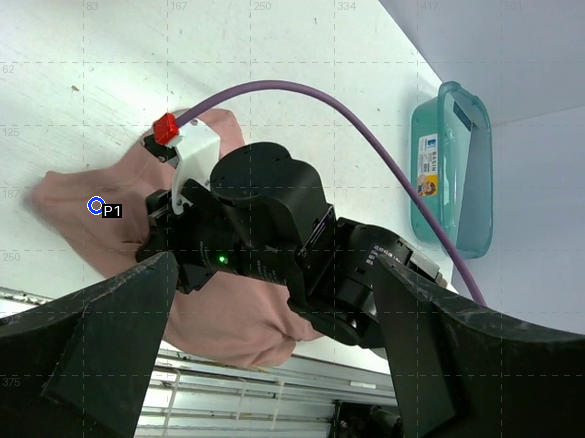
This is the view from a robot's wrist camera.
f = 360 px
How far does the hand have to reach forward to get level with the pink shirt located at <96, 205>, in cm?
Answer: Approx. 16.9 cm
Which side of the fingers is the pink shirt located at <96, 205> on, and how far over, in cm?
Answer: Left 19.6 cm
